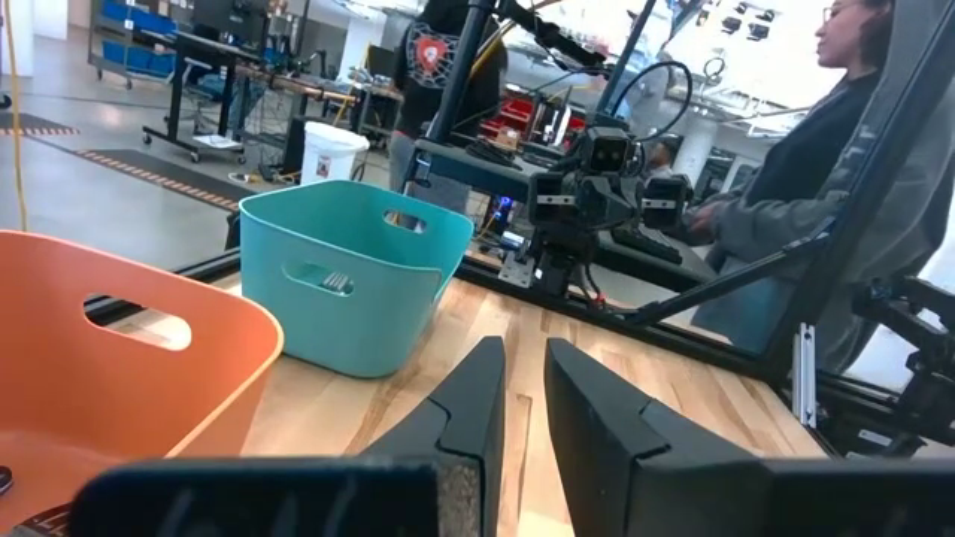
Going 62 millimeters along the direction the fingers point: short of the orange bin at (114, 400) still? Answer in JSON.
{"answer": true}
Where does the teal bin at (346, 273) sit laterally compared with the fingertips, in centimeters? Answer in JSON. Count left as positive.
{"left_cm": 11.6}
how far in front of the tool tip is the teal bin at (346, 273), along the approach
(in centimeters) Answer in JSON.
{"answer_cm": 25.8}
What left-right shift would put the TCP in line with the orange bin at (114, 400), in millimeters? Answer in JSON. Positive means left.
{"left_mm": 220}
